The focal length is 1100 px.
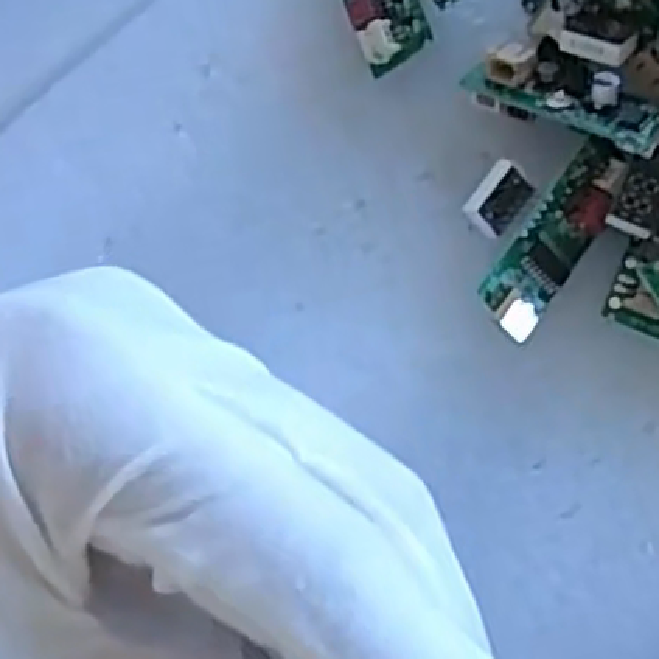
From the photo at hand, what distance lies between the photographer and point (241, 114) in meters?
0.211

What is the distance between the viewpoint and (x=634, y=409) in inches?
7.53

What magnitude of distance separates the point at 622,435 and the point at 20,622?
10.4 centimetres

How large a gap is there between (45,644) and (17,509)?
0.058 feet

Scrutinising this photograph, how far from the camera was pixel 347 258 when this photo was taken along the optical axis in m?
0.206

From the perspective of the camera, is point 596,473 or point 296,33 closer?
point 596,473

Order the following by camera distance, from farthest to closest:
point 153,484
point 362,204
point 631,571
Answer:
1. point 362,204
2. point 631,571
3. point 153,484

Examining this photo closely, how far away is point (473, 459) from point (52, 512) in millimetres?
82

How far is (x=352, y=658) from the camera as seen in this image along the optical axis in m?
0.127

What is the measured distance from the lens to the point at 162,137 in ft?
0.697

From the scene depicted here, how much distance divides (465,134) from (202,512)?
101mm

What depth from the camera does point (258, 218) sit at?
209 millimetres

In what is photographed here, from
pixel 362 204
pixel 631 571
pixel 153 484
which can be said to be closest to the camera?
pixel 153 484

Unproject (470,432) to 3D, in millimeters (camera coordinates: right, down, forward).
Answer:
(25, 18, 194)

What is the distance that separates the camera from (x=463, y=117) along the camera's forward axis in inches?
8.01

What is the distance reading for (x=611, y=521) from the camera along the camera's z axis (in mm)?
188

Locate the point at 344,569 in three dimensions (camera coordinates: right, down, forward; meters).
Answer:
(0.002, 0.028, 0.130)

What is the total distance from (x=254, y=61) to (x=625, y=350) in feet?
0.291

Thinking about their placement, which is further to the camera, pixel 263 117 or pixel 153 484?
pixel 263 117

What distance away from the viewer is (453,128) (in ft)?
0.670

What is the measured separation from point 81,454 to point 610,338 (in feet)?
0.329

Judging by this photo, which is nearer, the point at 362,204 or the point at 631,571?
the point at 631,571

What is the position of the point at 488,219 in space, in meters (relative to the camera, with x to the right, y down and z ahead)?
(0.029, -0.020, 0.195)
